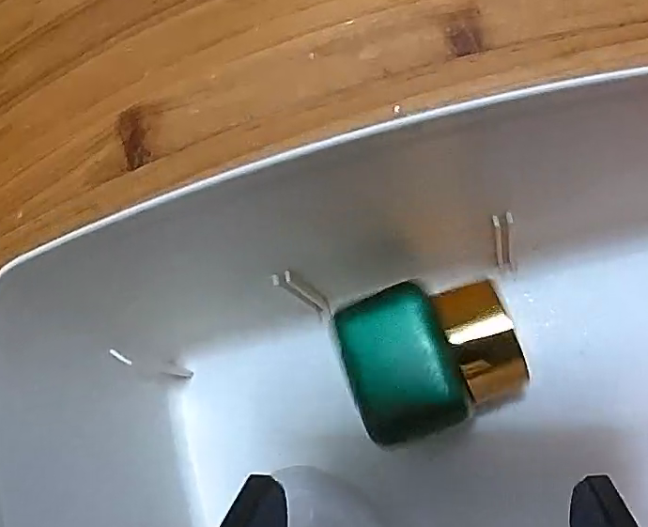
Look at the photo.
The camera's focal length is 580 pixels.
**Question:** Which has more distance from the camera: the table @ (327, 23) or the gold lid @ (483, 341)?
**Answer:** The table sits farther back.

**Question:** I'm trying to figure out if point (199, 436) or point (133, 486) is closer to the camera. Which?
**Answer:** That's point (133, 486).

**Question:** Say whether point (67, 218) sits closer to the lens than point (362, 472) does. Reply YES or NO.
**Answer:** NO

